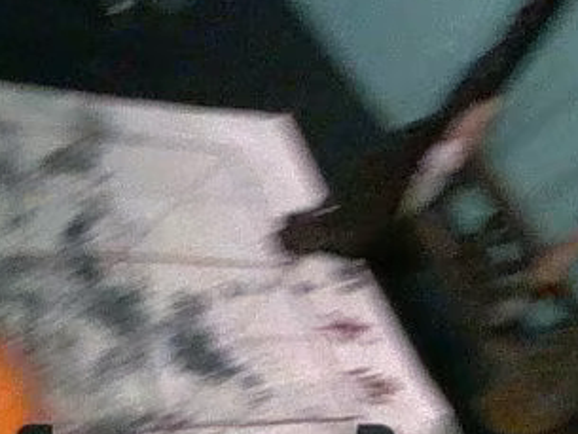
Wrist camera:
Depth to pixel (44, 63), please. Use meters.
approximately 0.468 m

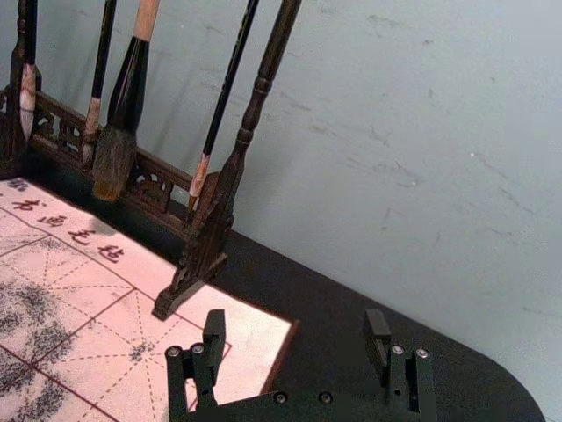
Depth to pixel (516, 112), please. Use meters.
approximately 0.330 m

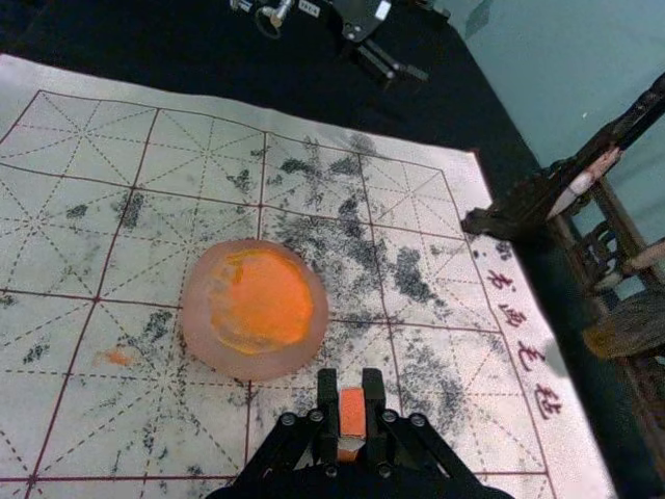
Depth to pixel (439, 307), please. Use meters.
approximately 0.331 m

